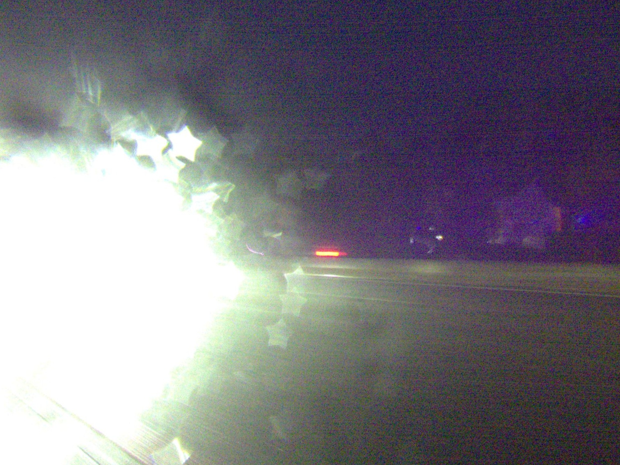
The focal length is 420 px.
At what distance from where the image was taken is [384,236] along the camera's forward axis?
65.9m

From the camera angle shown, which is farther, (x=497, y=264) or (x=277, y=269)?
(x=277, y=269)

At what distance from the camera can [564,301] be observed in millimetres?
9632

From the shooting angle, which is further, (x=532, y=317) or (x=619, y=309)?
(x=619, y=309)

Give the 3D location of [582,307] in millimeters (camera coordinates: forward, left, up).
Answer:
(8997, -5924, -1576)

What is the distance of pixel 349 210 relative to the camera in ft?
251

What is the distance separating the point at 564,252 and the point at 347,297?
6538 mm

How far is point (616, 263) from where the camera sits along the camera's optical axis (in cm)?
1352

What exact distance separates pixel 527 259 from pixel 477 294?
5.53 metres

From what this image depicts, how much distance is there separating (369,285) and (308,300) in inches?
161

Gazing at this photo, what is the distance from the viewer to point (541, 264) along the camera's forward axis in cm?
1244

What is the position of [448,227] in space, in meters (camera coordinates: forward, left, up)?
(62.70, -20.90, 0.66)

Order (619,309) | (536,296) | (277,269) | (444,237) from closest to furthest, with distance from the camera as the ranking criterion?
1. (619,309)
2. (536,296)
3. (277,269)
4. (444,237)

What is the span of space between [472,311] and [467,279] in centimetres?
522

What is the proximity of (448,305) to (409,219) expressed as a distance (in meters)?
66.5

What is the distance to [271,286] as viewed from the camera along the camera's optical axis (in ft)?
47.4

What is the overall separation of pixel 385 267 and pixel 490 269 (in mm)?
3917

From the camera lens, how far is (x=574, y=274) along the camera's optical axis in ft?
38.7

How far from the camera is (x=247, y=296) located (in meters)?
11.8

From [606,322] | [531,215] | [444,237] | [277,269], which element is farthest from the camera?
[444,237]

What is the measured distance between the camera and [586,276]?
38.1ft

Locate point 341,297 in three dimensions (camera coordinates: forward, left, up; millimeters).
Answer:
(11238, -864, -1713)

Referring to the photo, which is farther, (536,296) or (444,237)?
(444,237)
